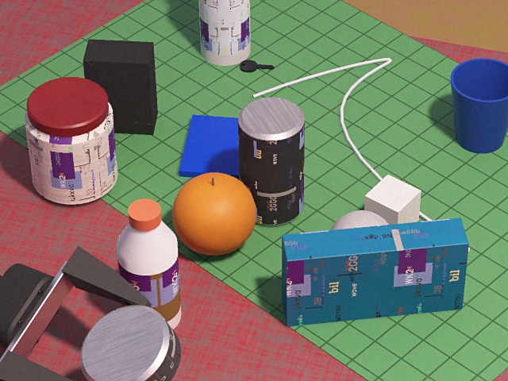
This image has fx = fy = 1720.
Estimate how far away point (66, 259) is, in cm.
172.8
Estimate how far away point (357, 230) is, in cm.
162.4
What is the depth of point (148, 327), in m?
1.49
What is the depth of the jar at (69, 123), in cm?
177.4
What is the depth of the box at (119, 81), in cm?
194.4
